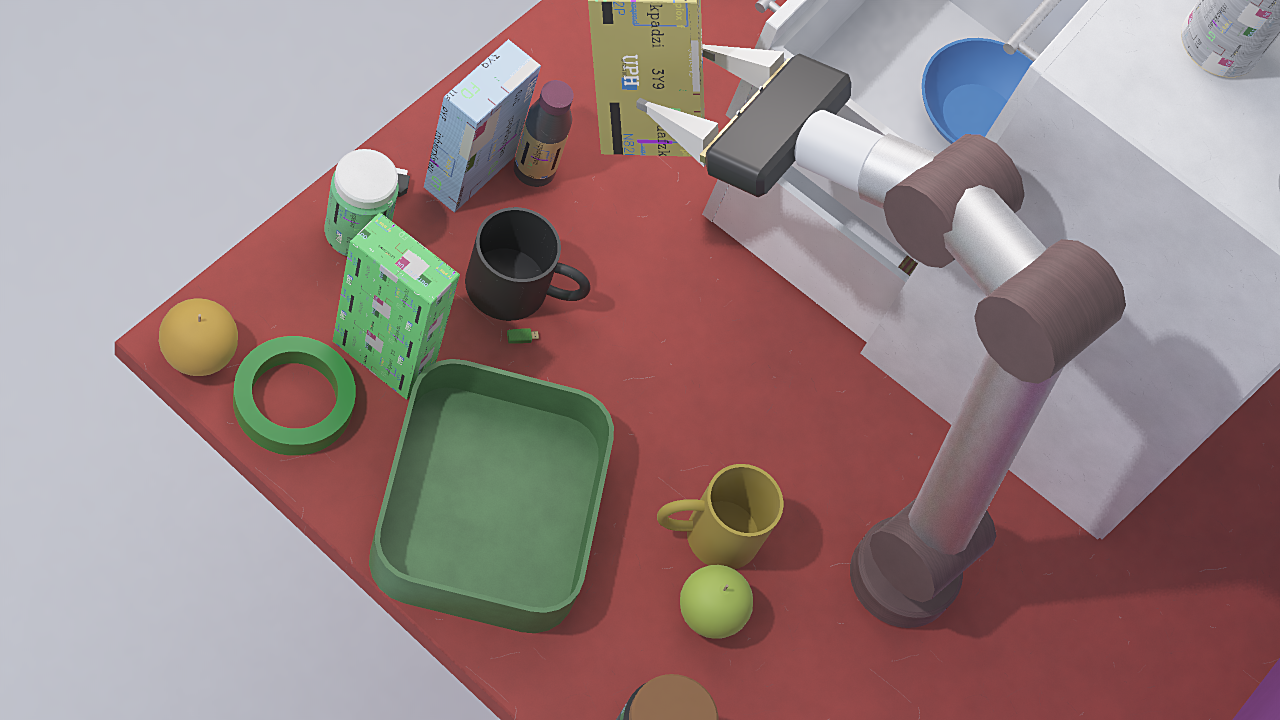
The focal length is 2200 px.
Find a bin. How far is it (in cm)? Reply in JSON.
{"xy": [492, 496], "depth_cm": 196.5}
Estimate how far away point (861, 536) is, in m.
2.025
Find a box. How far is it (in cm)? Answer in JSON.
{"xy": [481, 125], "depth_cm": 196.7}
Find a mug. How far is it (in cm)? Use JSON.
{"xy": [517, 265], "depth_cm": 207.4}
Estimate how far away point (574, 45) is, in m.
2.205
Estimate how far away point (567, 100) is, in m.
2.015
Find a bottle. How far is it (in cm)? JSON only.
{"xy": [544, 135], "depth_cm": 204.1}
